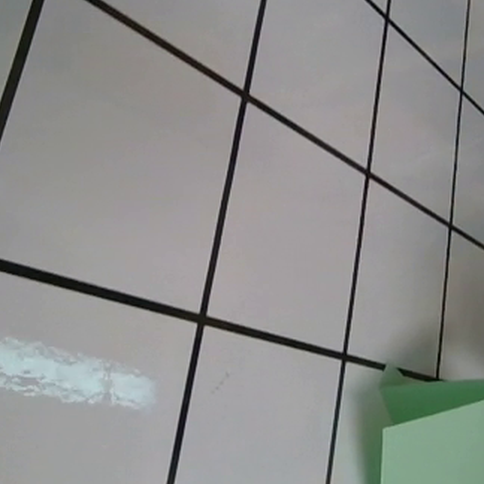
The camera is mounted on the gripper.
To line up with the light green paper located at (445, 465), the gripper must shift right.
In the wrist camera image, pointing straight at the light green paper requires the gripper to move down.
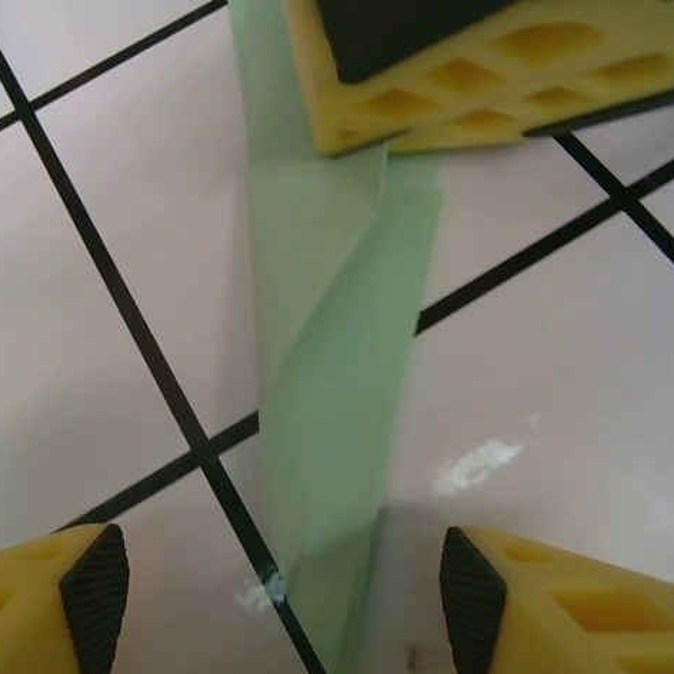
To line up with the light green paper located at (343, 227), the gripper must shift right.
In the wrist camera image, pointing straight at the light green paper requires the gripper to move up.
